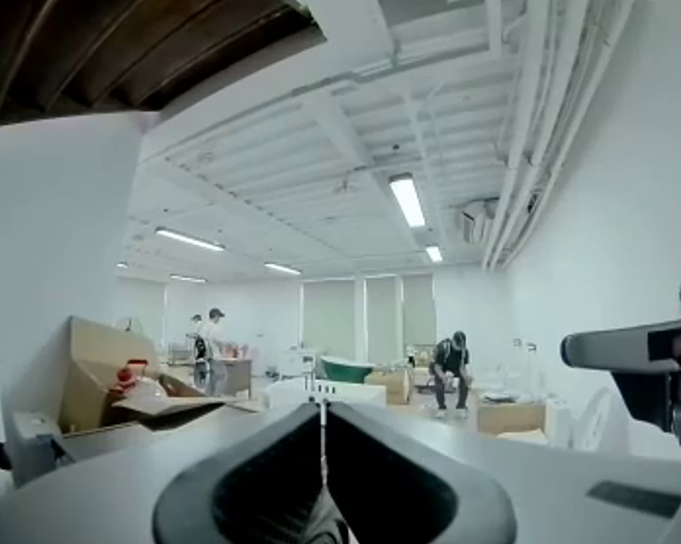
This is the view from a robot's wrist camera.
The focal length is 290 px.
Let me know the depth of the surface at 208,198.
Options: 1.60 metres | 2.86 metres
2.86 metres
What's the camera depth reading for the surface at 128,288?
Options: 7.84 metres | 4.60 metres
4.60 metres
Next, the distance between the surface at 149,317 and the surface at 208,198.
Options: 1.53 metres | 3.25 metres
3.25 metres
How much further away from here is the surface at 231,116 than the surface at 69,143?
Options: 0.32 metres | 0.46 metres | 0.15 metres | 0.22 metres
0.46 metres
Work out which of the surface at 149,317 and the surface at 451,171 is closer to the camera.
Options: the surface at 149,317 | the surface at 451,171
the surface at 451,171
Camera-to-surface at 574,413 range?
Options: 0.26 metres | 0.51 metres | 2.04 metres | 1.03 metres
2.04 metres
